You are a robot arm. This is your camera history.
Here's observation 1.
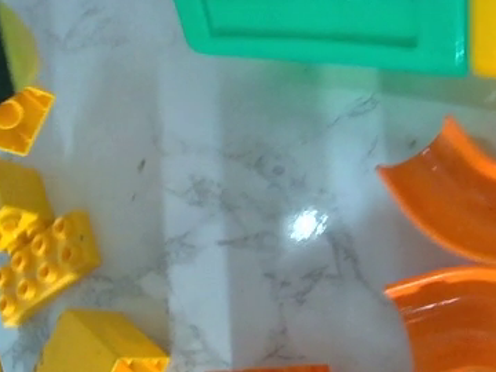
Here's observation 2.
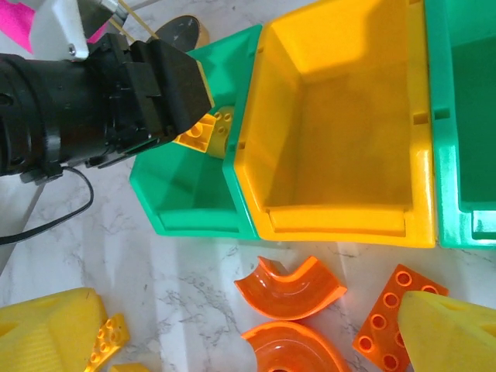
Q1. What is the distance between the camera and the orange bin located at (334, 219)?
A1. Somewhere near 208 millimetres.

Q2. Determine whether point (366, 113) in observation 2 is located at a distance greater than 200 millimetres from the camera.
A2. Yes

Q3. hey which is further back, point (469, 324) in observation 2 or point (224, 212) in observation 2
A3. It's point (224, 212) in observation 2.

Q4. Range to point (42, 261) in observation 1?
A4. The depth is 277 millimetres.

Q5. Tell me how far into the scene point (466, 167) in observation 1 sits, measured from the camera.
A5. Estimated at 178 millimetres.

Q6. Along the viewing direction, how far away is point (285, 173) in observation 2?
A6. It's 259 millimetres away.

